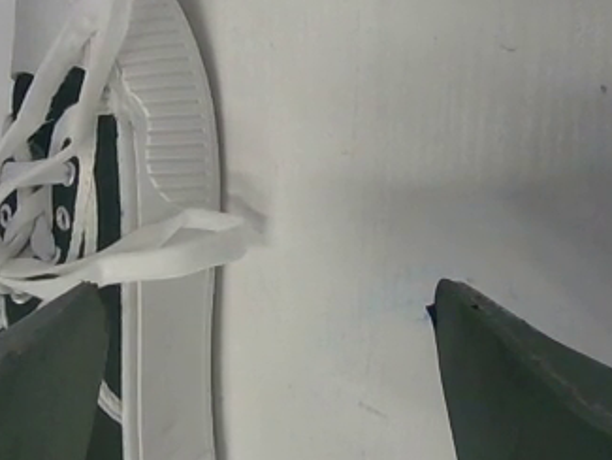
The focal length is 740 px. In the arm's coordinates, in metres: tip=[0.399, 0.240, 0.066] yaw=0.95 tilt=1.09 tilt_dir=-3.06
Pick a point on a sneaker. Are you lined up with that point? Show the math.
Sneaker: pixel (96, 189)
Where the gripper would land if it went straight down: (437, 265)
Error right in the picture ~ -0.105 m
Error up in the picture ~ 0.014 m
Picture right, in the arm's axes = (cos(yaw), sin(yaw)) = (cos(0.95), sin(0.95)) = (0.582, 0.813)
Picture up, in the arm's axes = (-sin(yaw), cos(yaw)) = (-0.813, 0.582)
Move = error right * picture right + error up * picture up = -0.105 * (0.582, 0.813) + 0.014 * (-0.813, 0.582) = (-0.072, -0.077) m
Goal = tip + move = (0.399, 0.240) + (-0.072, -0.077) = (0.327, 0.163) m
Length of the move = sqrt((-0.072)**2 + (-0.077)**2) = 0.105 m
Lined up (within 0.02 m)? 0.105 >= 0.02, so no
